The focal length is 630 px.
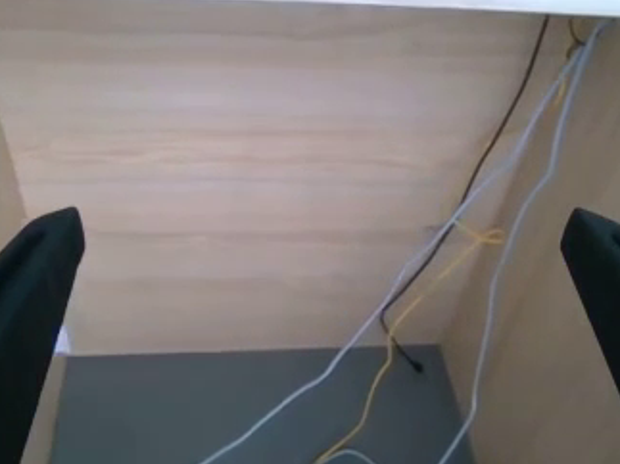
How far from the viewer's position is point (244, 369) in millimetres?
1156

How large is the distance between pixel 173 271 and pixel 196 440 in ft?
0.949

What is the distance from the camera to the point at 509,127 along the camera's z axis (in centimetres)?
89.3

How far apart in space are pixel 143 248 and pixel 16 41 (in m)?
0.360

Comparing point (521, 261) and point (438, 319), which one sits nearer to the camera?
point (521, 261)

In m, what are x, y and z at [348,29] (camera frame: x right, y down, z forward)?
(0.045, -0.242, 0.782)

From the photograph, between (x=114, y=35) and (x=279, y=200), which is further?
(x=279, y=200)

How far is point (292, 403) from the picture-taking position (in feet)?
3.676

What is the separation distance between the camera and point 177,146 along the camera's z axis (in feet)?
2.822

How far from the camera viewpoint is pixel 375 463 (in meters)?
1.070

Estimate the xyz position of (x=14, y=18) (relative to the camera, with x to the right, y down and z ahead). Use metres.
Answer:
(-0.331, -0.239, 0.709)

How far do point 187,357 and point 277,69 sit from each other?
58.7 cm

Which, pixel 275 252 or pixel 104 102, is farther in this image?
pixel 275 252

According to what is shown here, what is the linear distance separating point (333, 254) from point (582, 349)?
1.306 feet

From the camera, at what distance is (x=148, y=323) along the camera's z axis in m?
1.103

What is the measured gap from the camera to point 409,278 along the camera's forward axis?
1.101 m

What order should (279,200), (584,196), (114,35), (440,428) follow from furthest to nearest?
(440,428), (279,200), (584,196), (114,35)

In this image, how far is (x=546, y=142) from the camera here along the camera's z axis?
2.876 ft

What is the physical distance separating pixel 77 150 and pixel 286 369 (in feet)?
1.817

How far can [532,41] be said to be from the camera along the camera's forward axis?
82.6cm

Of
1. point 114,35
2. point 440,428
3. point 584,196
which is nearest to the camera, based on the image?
point 114,35

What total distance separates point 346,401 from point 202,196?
467 mm

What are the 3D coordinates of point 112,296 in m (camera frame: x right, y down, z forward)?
(-0.328, 0.108, 1.043)
